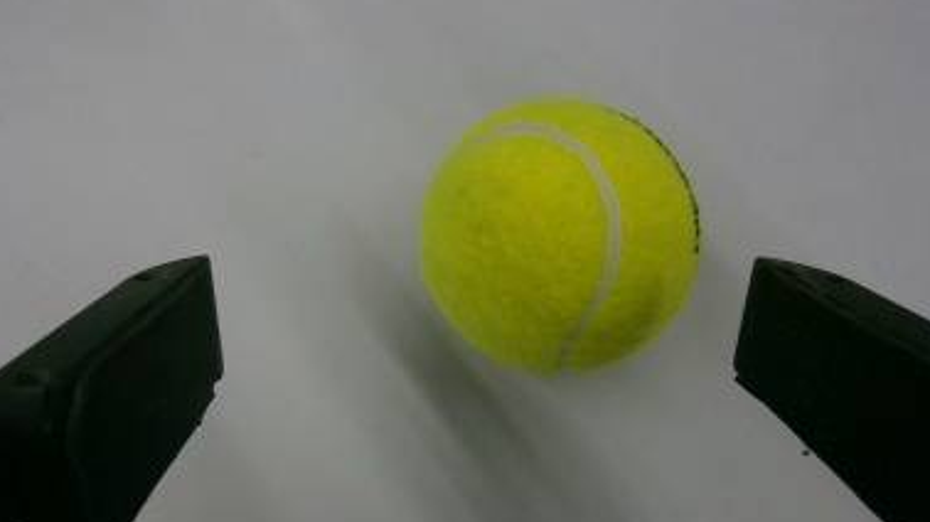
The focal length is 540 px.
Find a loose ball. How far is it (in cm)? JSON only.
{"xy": [562, 235], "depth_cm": 10.3}
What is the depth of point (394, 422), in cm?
15.3
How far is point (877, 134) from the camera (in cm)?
18.0
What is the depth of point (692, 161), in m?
0.18
